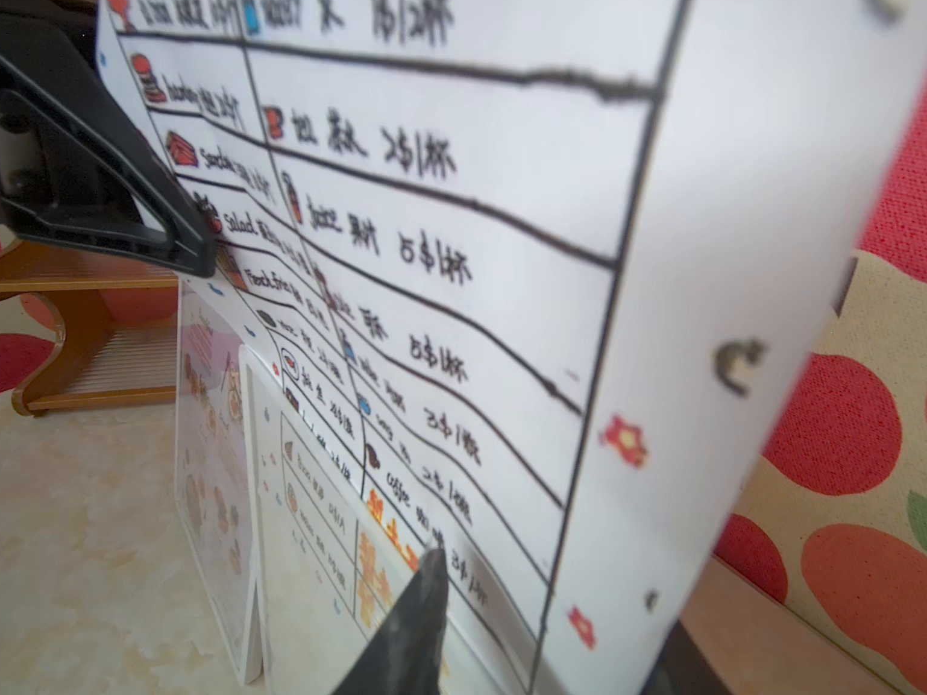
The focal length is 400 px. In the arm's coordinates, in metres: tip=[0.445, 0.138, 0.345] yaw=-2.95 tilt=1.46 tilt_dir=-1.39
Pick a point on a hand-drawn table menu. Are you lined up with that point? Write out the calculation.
Hand-drawn table menu: pixel (536, 201)
Where the gripper would land if lowered straight down: (527, 571)
Error right in the image ≈ -0.008 m (as if seen from straight overhead; perspective puts the point's pixel right of the landing spot)
Error up in the image ≈ 0.005 m
Image right, in the arm's axes = (cos(yaw), sin(yaw)) = (cos(-2.95), sin(-2.95)) = (-0.982, -0.190)
Image up, in the arm's axes = (-sin(yaw), cos(yaw)) = (0.190, -0.982)
Move = error right * image right + error up * image up = -0.008 * (-0.982, -0.190) + 0.005 * (0.190, -0.982) = (0.009, -0.003) m
New position = tip + move = (0.445, 0.138) + (0.009, -0.003) = (0.454, 0.135) m
Distance to move = sqrt(0.009^2 + (-0.003)^2) = 0.009 m
Lined up (within 0.02 m)? 0.009 < 0.02, so yes
